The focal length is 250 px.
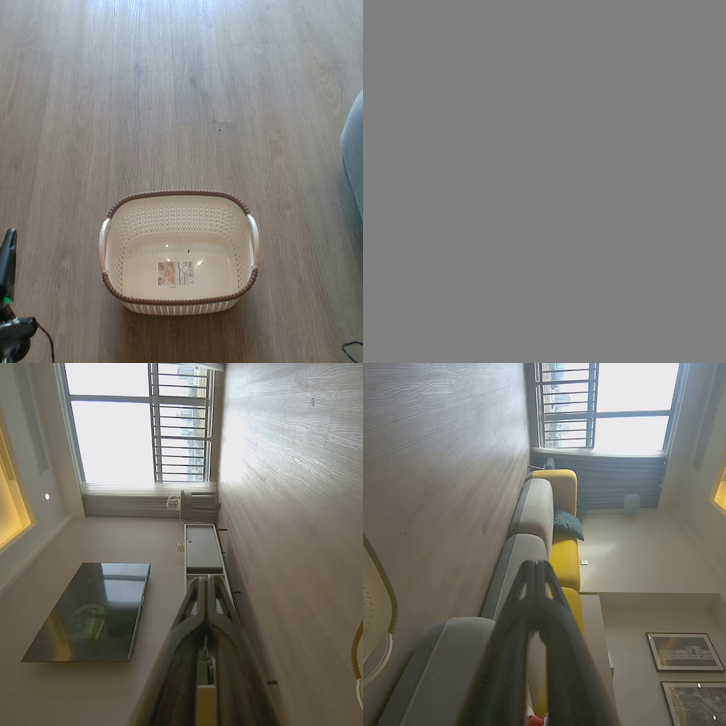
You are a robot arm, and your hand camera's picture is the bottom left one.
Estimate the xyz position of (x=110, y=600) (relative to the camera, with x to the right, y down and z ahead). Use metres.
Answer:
(-0.644, 0.516, 2.390)

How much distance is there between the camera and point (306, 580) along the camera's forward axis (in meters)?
1.021

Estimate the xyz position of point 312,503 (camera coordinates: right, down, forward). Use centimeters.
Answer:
(51.9, -16.1, 96.2)

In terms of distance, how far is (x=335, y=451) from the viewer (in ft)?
2.613

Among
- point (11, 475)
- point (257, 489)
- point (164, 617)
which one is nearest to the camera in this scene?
point (257, 489)

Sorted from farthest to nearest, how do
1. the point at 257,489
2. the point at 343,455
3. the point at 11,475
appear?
the point at 11,475 > the point at 257,489 > the point at 343,455

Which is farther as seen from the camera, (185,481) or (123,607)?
(185,481)

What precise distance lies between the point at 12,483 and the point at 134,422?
1846 millimetres

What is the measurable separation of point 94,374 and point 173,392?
3.779 ft

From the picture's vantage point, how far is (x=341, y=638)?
781mm

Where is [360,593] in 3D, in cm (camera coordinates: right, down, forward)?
(51.5, 14.1, 68.4)

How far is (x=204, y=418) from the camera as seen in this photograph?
3.661 meters

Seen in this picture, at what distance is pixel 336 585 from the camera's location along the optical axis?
804 millimetres

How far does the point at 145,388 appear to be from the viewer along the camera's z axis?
3630 mm

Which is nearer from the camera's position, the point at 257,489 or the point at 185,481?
the point at 257,489

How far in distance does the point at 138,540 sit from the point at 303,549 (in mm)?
2620

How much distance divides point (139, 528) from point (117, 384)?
6.816ft

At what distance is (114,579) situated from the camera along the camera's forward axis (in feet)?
8.731

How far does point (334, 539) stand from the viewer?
0.811 meters

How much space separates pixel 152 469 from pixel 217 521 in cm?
142.2

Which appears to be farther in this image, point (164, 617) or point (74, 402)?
point (74, 402)

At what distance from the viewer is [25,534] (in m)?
3.347

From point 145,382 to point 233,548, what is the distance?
2751mm
